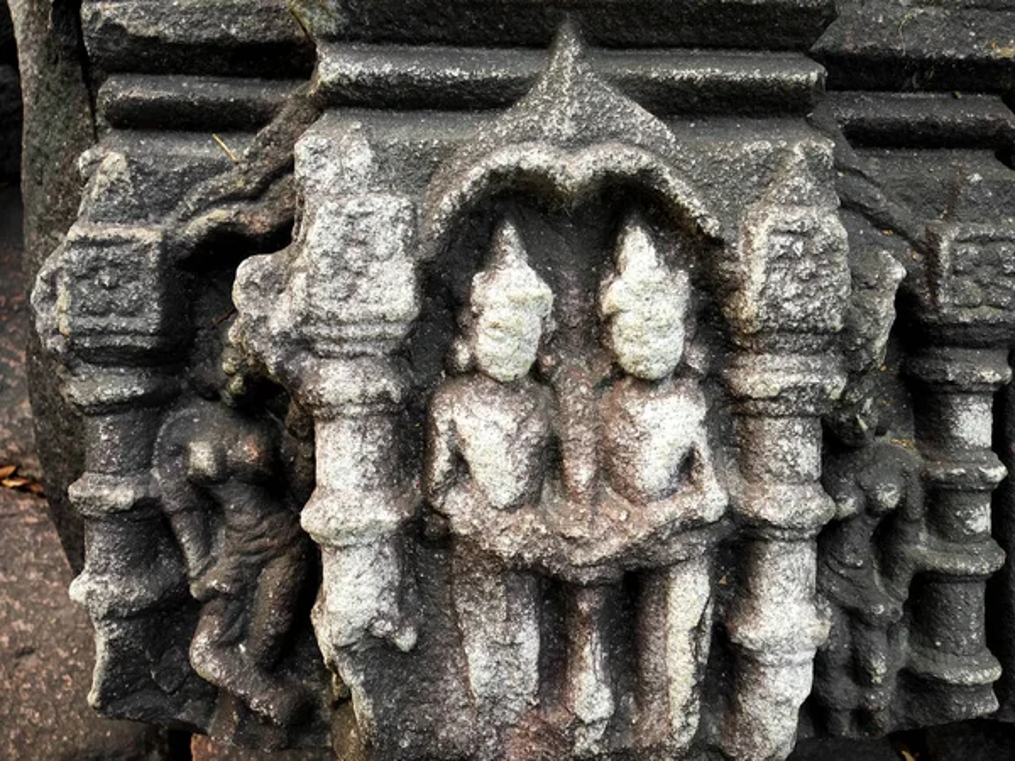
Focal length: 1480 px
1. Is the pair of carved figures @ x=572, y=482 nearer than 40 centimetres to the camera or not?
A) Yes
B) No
B
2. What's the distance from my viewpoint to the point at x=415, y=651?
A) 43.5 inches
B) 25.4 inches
A
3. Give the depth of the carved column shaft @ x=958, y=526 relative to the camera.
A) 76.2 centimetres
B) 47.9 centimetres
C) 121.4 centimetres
C
